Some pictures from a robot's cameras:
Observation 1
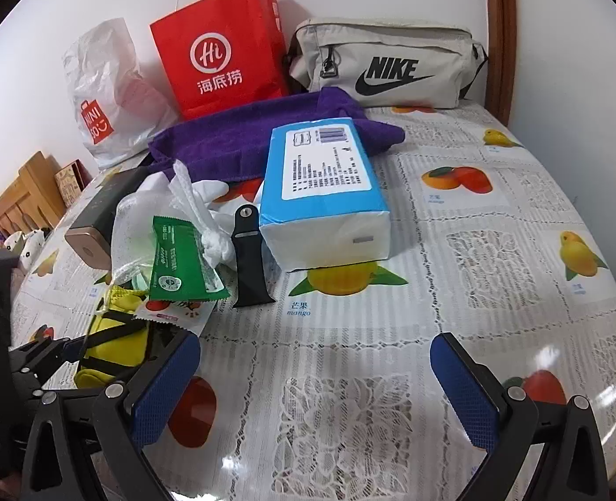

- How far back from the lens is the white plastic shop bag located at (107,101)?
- 364 millimetres
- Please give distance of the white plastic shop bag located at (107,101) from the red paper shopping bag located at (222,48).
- 248 millimetres
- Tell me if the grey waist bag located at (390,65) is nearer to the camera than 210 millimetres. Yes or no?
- No
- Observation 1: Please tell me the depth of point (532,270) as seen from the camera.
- 174 millimetres
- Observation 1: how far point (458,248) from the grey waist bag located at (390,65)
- 356 millimetres
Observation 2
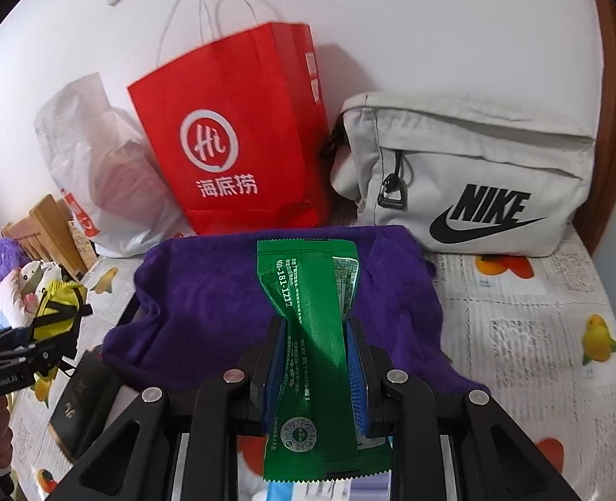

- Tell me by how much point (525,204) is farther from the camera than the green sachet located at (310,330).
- 114 millimetres
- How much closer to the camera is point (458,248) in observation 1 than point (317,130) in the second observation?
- 115 millimetres
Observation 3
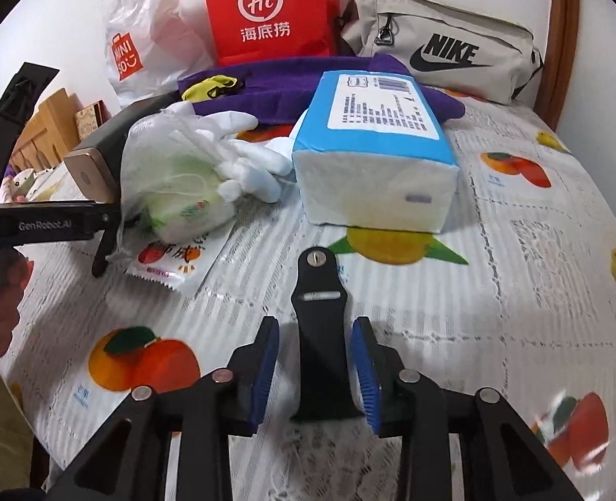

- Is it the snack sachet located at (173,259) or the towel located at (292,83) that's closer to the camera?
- The snack sachet
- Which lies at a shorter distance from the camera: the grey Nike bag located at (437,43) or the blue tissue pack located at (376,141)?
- The blue tissue pack
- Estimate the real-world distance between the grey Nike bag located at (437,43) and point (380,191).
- 373 millimetres
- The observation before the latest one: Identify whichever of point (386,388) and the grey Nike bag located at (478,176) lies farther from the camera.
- The grey Nike bag located at (478,176)
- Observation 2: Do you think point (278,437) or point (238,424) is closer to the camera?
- Point (238,424)
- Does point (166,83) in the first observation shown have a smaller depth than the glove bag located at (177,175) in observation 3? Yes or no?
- No
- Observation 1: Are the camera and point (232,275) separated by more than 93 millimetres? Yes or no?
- Yes
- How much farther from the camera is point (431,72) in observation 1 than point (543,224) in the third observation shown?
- 210 millimetres
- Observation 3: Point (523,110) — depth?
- 338 millimetres
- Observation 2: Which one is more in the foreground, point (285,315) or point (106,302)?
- Point (285,315)
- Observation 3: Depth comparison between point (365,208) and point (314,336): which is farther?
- Point (365,208)
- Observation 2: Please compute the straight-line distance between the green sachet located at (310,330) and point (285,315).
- 13 millimetres
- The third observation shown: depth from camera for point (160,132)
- 165 millimetres
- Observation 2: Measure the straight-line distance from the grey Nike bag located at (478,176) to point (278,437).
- 274 millimetres
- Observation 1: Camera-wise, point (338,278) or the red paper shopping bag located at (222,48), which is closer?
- Point (338,278)
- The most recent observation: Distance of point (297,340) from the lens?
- 124 millimetres
